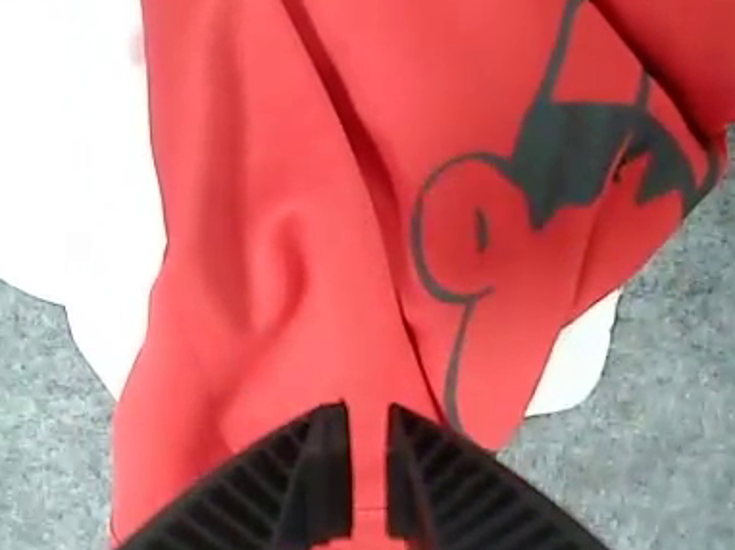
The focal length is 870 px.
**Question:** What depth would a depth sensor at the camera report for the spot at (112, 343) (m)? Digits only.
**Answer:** 0.201

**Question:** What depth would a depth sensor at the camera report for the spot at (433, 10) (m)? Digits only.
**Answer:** 0.157

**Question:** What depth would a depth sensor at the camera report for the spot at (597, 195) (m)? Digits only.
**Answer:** 0.163

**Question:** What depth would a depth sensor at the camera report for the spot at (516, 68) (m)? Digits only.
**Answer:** 0.158

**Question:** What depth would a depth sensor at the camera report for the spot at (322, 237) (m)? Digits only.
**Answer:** 0.158

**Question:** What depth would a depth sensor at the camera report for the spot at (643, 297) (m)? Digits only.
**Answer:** 0.233

